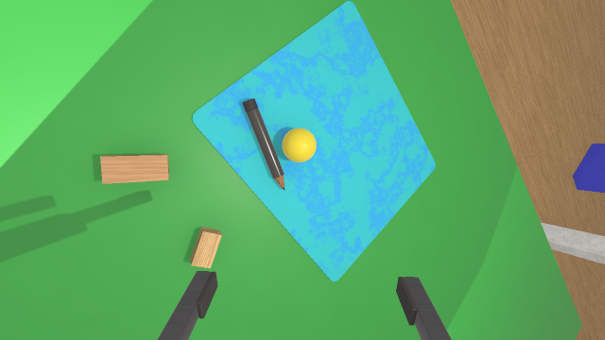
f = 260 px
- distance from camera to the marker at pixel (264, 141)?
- About 36.2 cm
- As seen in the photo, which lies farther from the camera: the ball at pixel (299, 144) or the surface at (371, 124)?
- The surface at (371, 124)
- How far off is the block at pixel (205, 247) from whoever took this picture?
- About 34.0 cm
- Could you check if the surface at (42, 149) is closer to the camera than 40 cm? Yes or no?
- Yes
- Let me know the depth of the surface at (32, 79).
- About 27.0 cm
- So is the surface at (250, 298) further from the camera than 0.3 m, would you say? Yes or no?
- Yes
